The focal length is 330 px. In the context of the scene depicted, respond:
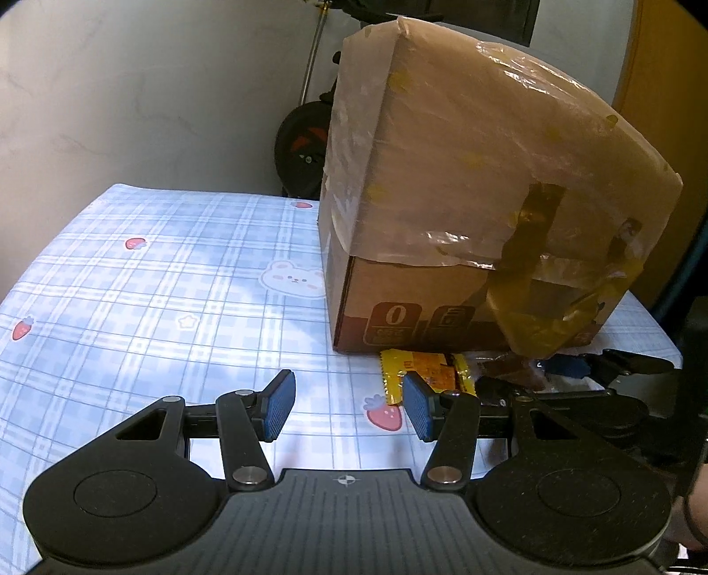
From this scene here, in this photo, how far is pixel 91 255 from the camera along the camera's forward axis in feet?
0.907

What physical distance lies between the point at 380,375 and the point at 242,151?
1212 mm

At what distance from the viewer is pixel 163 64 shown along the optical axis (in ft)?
2.238

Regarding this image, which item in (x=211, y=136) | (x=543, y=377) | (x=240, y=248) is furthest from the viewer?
(x=211, y=136)

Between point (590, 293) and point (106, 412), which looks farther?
point (590, 293)

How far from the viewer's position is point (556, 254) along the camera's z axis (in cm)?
20.0

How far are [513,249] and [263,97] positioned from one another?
49.88 inches

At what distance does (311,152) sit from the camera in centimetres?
116.5

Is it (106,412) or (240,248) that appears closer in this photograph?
(106,412)

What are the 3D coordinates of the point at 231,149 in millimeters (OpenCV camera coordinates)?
(-452, -564, 1117)

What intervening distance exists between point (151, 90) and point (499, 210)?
3.371 feet

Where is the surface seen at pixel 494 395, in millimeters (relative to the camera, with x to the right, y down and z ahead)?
(106, 72, 218)

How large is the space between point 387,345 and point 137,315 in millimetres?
207

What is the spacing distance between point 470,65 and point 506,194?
0.260ft

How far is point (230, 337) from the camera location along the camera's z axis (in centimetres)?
24.2

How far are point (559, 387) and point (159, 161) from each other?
1.149 metres

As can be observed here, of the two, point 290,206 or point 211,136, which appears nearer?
point 290,206

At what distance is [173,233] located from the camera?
0.333 m

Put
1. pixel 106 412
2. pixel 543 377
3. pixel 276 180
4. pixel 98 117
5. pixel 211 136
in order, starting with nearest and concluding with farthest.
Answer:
pixel 106 412
pixel 543 377
pixel 98 117
pixel 211 136
pixel 276 180

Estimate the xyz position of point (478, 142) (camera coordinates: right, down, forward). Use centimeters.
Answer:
(6.6, -8.0, 14.8)

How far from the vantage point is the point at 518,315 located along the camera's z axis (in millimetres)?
202

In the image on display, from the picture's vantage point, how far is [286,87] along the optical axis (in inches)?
46.27

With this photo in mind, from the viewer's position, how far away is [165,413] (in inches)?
3.21
